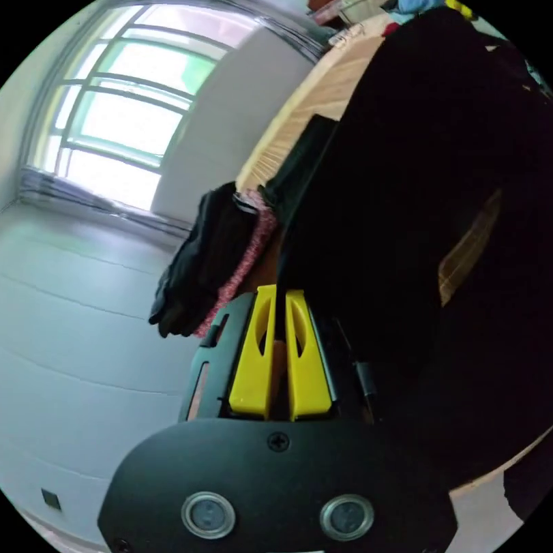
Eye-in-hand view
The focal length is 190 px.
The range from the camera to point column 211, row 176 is 2.92 m.
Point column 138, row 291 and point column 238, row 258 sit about 2.06 m from each other.
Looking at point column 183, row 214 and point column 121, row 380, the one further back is point column 183, row 214.
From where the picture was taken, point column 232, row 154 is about 2.78 m away.
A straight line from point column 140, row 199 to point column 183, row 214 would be 0.87 m long.
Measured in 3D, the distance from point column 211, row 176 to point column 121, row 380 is 3.13 m.
